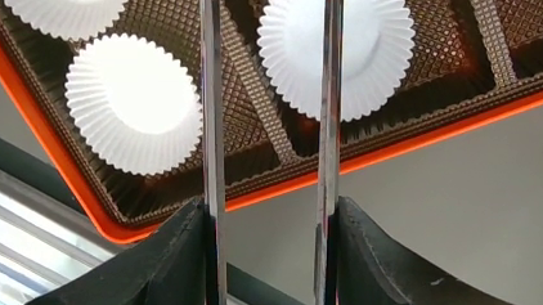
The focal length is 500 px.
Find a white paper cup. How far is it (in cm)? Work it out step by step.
Location: (134, 104)
Endpoints: (99, 40), (171, 168)
Size in pixels = sqrt((171 - 99)^2 + (168 - 40)^2) = 147 px
Real size: about 7.5 cm
Depth = focal length * real size / size in pixels = 500 * 7.5 / 147 = 25.5 cm
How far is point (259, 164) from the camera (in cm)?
25.9
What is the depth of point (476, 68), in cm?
24.2
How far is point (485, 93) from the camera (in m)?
0.22
